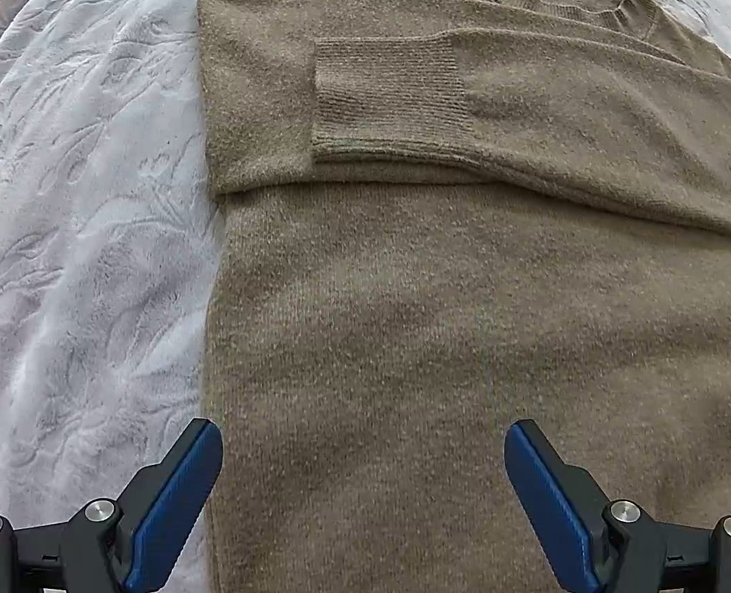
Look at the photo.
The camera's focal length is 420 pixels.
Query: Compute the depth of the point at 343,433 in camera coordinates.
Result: Approximately 164 mm
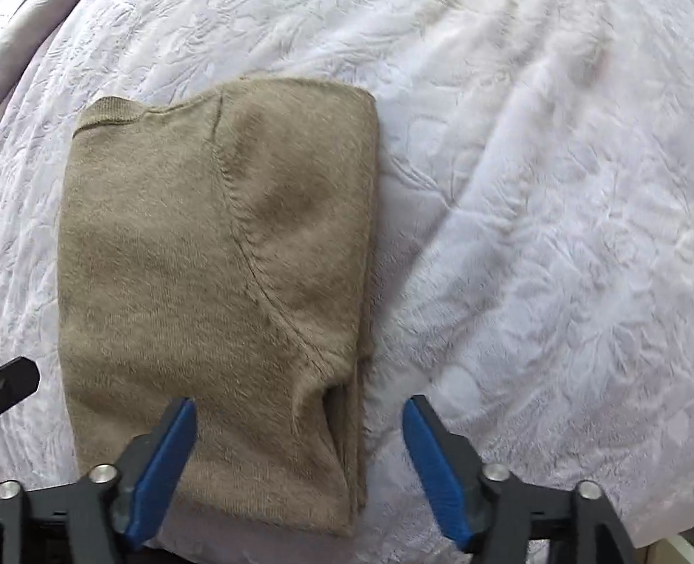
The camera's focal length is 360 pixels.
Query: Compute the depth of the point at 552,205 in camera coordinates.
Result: Approximately 174 mm
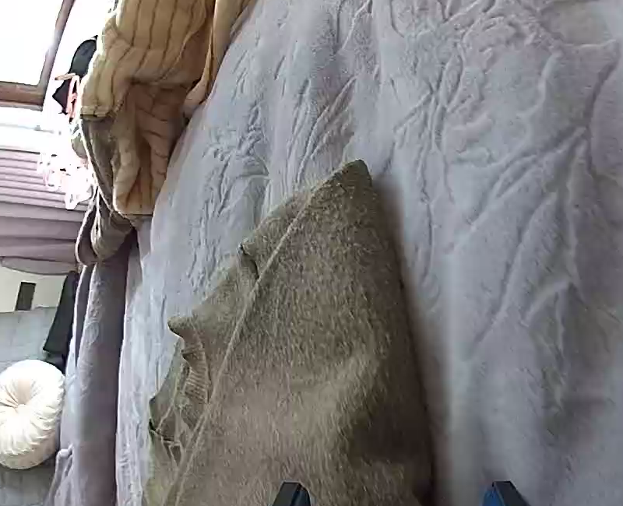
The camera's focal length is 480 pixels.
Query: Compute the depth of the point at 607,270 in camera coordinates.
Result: Approximately 84 mm
